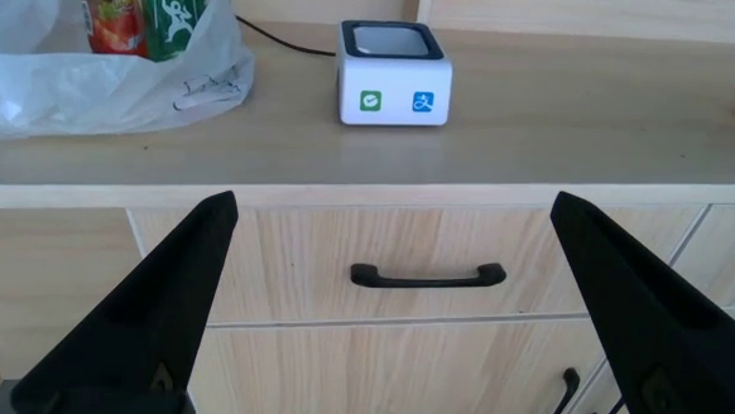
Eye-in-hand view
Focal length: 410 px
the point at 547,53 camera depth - 60.1 cm
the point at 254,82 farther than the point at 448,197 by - 13.6 cm
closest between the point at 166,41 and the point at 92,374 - the point at 92,374
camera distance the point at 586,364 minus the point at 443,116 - 9.3 cm
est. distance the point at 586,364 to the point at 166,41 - 55.3 cm
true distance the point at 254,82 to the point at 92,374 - 40.2 cm
